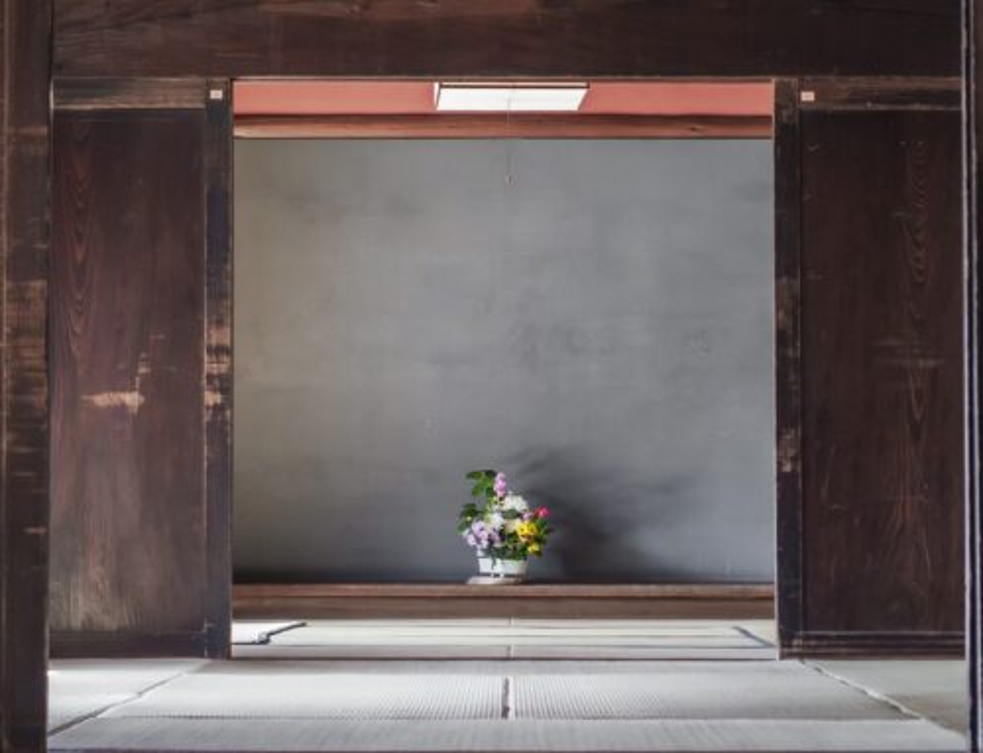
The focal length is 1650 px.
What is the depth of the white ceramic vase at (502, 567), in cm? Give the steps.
Endpoints: (476, 562), (527, 566)
Physical size ≈ 25.8 cm
Size in the image = √((527 − 476)² + (566 − 562)²) = 51 px
Depth = focal length × physical size / size in the image = 1650 × 25.8 / 51 = 834.7 cm
